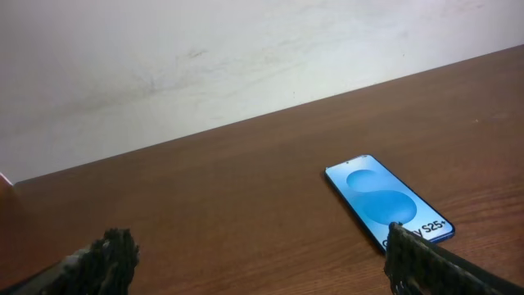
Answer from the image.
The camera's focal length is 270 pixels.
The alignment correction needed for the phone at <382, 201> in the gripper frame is 0.141 m to the right and 0.120 m down.
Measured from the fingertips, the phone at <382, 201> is 0.259 m away.
